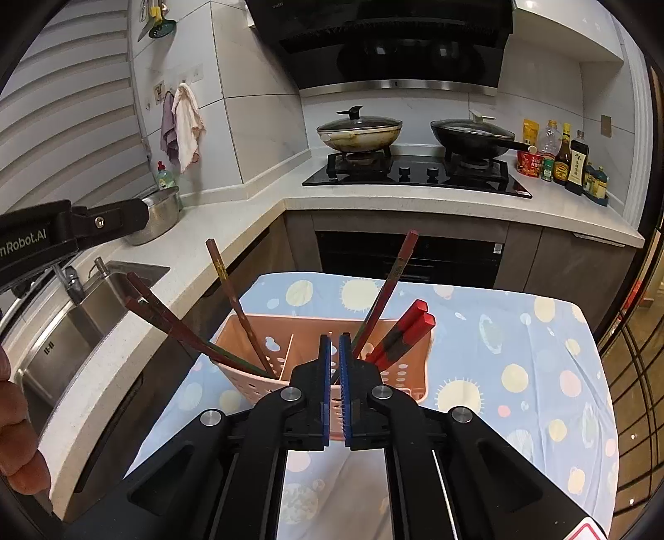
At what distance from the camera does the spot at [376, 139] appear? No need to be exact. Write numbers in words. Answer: Seven hundred sixty-eight millimetres
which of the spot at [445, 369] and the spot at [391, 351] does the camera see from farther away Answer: The spot at [445, 369]
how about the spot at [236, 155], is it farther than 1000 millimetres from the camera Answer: No
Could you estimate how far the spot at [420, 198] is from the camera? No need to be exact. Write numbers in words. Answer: Six hundred thirty millimetres
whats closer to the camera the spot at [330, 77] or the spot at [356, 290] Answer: The spot at [356, 290]
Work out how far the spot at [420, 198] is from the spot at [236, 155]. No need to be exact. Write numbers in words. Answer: Five hundred sixty-eight millimetres
